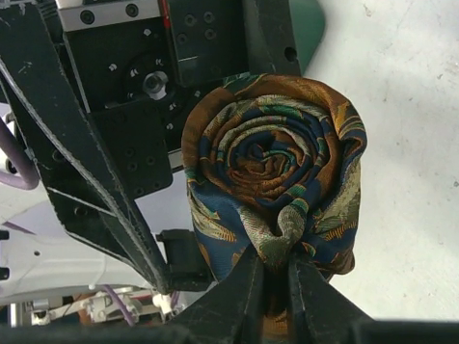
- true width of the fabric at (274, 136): 2.4 in
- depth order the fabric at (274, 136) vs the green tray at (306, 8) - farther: the green tray
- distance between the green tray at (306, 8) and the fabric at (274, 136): 13.2 in
